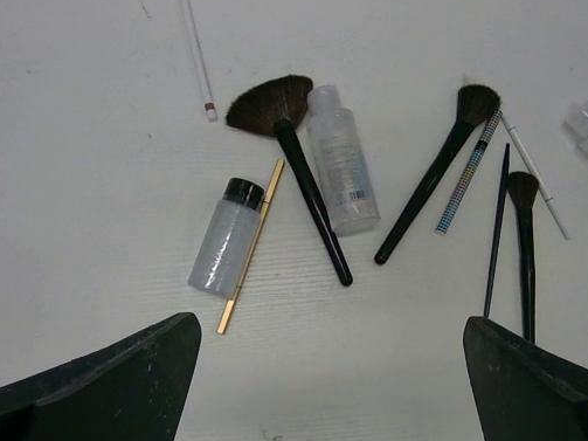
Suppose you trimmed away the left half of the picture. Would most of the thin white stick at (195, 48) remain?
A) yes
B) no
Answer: B)
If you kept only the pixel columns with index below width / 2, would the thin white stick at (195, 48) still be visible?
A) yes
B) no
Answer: A)
